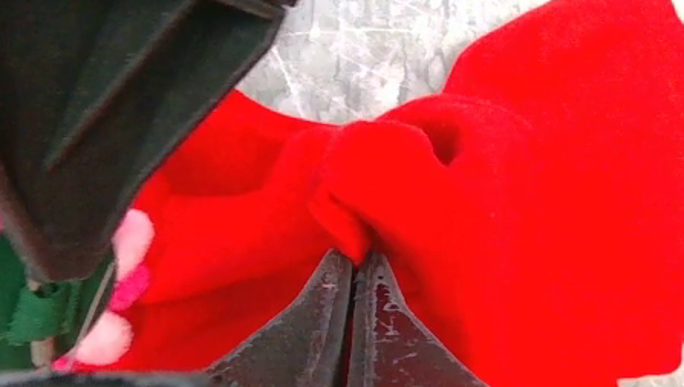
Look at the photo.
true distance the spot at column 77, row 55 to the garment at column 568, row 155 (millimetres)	208
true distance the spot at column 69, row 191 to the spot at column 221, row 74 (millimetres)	39
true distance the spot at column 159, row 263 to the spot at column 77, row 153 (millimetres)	100
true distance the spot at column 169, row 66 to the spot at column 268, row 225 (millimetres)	90
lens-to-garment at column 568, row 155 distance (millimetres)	271
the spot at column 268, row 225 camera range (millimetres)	219
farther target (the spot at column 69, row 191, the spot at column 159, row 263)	spot at column 159, row 263
